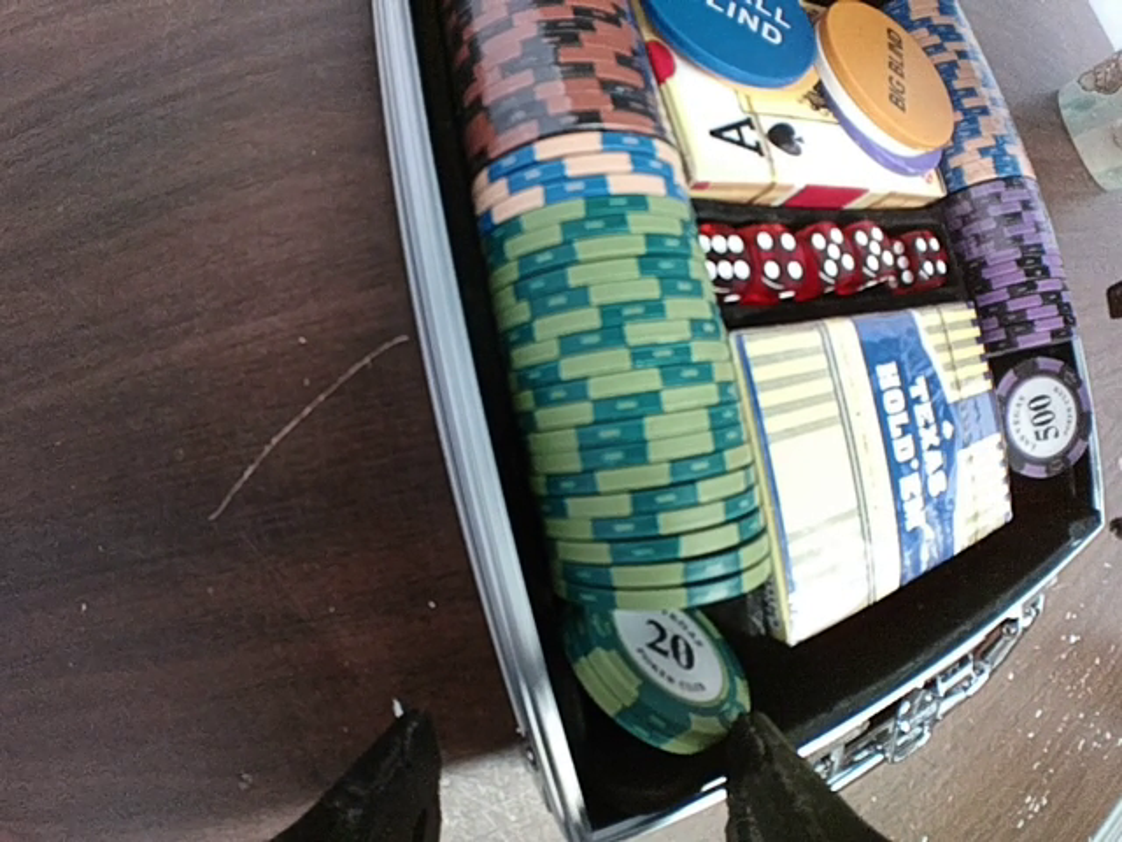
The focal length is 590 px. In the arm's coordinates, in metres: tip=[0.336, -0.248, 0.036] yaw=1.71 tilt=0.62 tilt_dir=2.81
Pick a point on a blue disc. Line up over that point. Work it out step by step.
Blue disc: at (754, 42)
Going straight down, the gripper lands at: (580, 744)
Offset right in the picture ≈ 0.038 m
Offset up in the picture ≈ 0.146 m
Picture right, in the arm's axes = (cos(yaw), sin(yaw)) = (cos(1.71), sin(1.71)) = (-0.139, 0.990)
Picture up, in the arm's axes = (-sin(yaw), cos(yaw)) = (-0.990, -0.139)
Move = offset right · picture right + offset up · picture up = 0.038 · (-0.139, 0.990) + 0.146 · (-0.990, -0.139) = (-0.150, 0.017) m
Goal = tip + move = (0.336, -0.248) + (-0.150, 0.017) = (0.186, -0.231) m
Distance to move = √((-0.150)² + 0.017²) = 0.151 m
Lined up to begin with (within 0.02 m)? 0.151 ≥ 0.02, so no
